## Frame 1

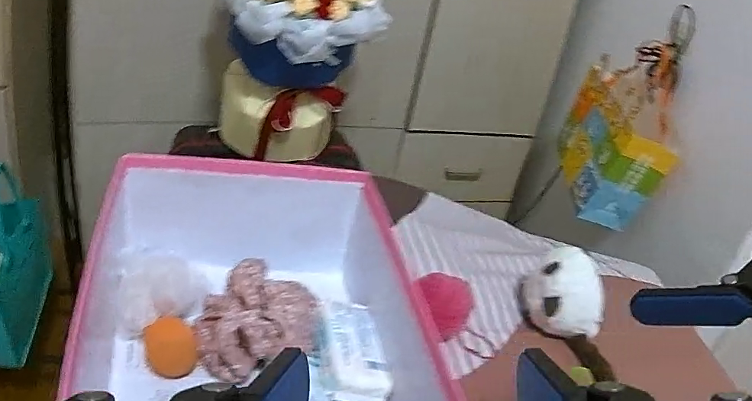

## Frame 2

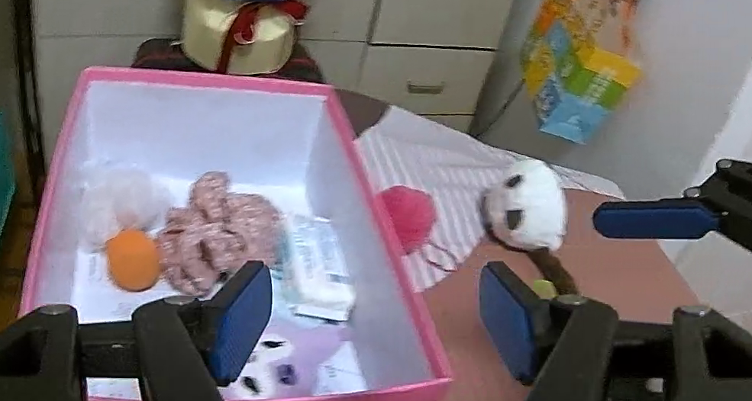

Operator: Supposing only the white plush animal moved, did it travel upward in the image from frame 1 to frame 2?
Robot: Yes
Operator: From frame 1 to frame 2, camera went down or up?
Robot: Down
